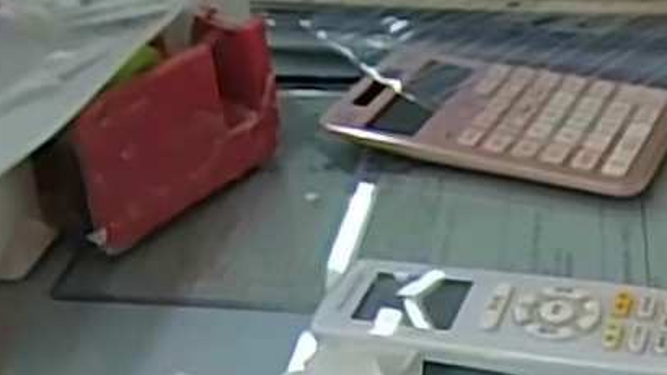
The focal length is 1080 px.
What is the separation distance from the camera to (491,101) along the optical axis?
1.941 ft

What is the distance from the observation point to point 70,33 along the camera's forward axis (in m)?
0.55

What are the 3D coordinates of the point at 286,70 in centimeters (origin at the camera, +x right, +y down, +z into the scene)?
(-3.0, -7.5, 68.9)

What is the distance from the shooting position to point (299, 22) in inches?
28.28

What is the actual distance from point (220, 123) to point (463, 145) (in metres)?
0.13

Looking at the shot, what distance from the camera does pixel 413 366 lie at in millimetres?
420

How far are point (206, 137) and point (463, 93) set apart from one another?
0.499ft

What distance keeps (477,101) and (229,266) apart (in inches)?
6.80

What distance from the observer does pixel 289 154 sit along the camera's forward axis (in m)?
0.60

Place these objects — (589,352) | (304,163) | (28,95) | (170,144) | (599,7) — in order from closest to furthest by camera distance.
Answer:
(589,352)
(28,95)
(170,144)
(304,163)
(599,7)

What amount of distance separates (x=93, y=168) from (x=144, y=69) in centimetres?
6.0

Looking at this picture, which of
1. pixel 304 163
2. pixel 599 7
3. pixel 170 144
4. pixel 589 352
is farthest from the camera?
pixel 599 7

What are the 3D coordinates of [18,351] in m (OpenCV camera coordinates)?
(-0.154, 0.080, 0.524)

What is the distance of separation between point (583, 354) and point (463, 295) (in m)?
0.07

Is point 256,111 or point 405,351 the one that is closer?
point 405,351

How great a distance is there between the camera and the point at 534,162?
0.54 metres

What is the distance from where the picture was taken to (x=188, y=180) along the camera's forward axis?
0.55 m

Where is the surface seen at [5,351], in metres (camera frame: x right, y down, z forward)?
(-0.161, 0.081, 0.527)

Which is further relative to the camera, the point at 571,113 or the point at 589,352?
the point at 571,113

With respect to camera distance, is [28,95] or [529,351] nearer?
[529,351]

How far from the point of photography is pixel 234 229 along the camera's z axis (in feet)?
1.80

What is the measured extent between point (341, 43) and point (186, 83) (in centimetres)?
18.6

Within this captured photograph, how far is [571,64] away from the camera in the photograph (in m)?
0.61
